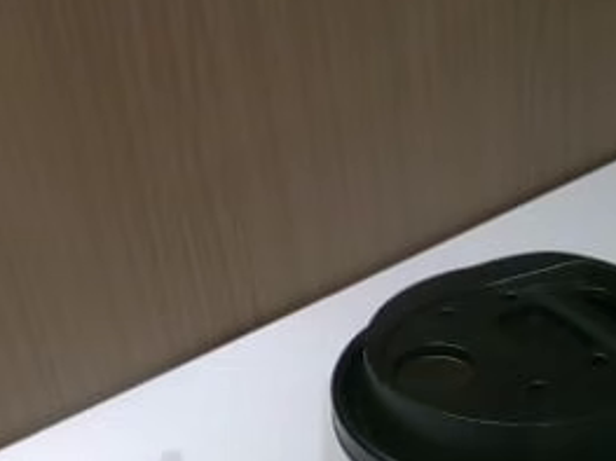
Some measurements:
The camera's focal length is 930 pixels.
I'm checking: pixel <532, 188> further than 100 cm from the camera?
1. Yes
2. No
2
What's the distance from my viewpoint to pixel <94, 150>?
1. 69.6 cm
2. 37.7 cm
2
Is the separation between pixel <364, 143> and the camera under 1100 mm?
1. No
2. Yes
2
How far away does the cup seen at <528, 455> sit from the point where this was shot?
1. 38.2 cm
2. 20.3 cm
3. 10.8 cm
2
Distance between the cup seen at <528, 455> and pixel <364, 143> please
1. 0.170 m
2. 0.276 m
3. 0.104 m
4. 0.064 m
2
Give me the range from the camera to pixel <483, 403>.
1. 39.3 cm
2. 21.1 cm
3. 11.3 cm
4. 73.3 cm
2
